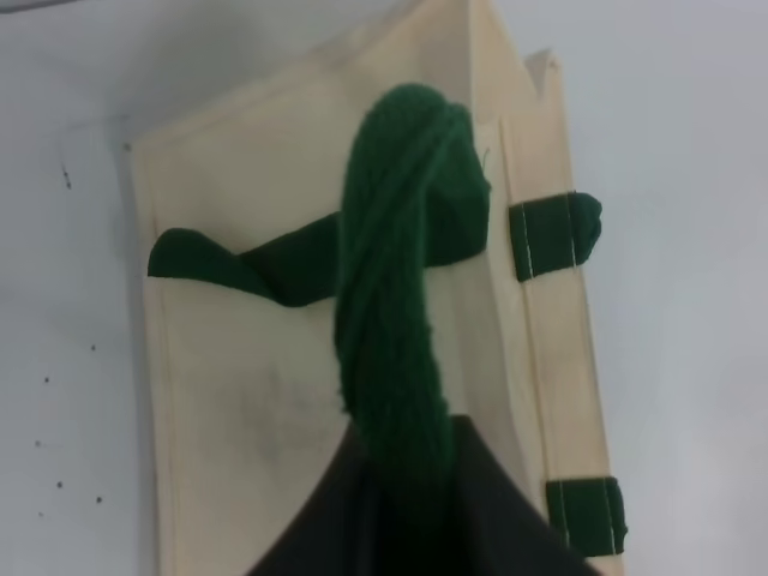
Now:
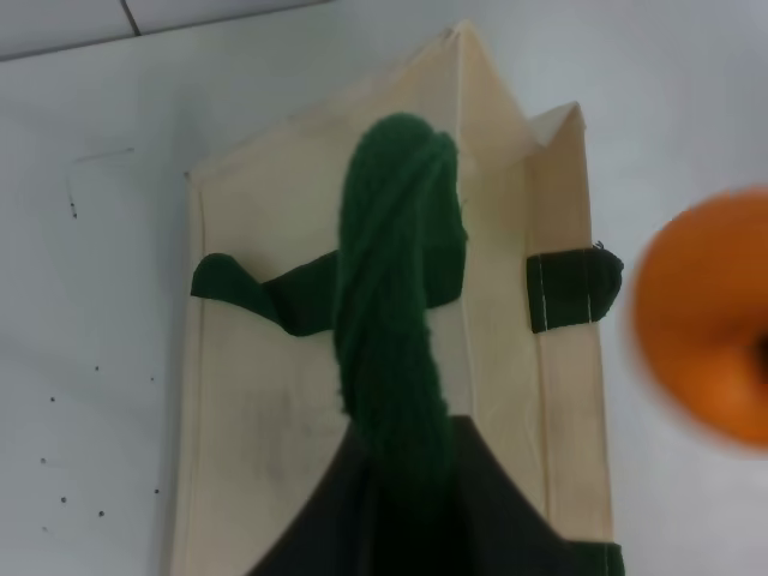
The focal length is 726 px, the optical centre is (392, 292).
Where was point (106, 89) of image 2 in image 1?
[100, 50]
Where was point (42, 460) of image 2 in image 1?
[39, 443]
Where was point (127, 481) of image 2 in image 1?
[126, 465]
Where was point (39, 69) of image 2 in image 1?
[30, 28]
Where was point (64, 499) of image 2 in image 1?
[60, 484]
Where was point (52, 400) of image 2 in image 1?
[46, 380]
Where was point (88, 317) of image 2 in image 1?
[83, 293]
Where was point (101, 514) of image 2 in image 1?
[97, 499]
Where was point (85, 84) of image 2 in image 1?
[79, 45]
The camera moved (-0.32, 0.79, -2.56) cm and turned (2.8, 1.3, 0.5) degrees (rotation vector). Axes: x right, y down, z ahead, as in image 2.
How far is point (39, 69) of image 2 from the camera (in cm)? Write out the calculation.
In image 1: (30, 28)
Lens distortion: small
With the camera's turn undone = (30, 28) rotated by (-2.8, -1.3, -0.5) degrees = (13, 68)
Parallax in x = 13 - 39 = -26 px
Pixels from centre = 13 - 392 = -379 px
Depth = (focal length * move right - pixels from centre * move ahead) / parallax = (726 * (-0.32) - (-379) * (-2.56)) / (-26) = (-232.32 - 970.24) / (-26) = -1202.56 / (-26) = 46.3 cm
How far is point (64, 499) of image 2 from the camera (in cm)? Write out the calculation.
In image 1: (60, 484)
Lens distortion: small
With the camera's turn undone = (60, 484) rotated by (-2.8, -1.3, -0.5) degrees = (37, 528)
Parallax in y = 528 - 499 = 29 px
Pixels from centre = 528 - 292 = 236 px
Depth = (focal length * move down - pixels from centre * move ahead) / parallax = (726 * 0.79 - 236 * (-2.56)) / 29 = (573.54 - (-604.16)) / 29 = 1177.7 / 29 = 40.6 cm
